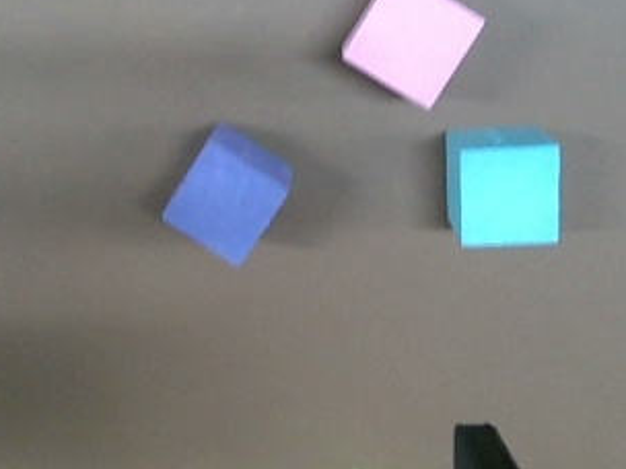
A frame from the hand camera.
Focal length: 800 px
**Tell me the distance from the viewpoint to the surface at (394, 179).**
54.1cm

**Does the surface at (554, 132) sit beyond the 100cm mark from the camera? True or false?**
false

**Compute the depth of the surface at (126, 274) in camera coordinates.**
56.9cm

